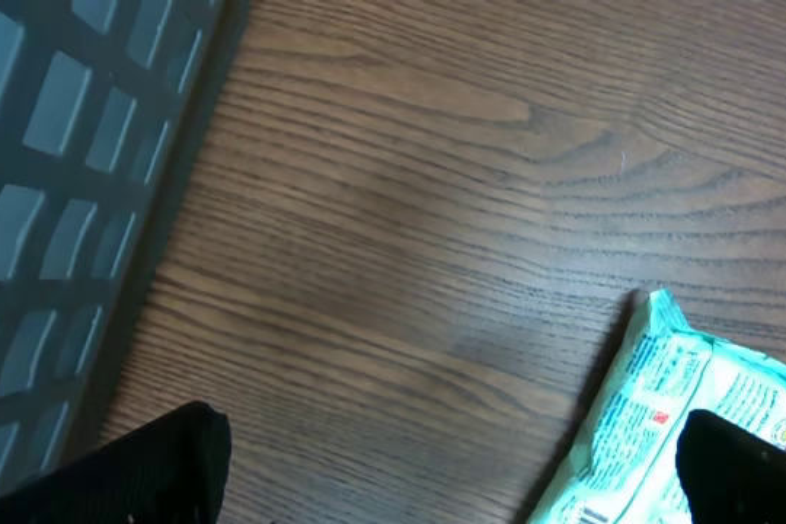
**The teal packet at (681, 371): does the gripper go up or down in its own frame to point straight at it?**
Down

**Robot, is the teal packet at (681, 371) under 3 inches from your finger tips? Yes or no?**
No

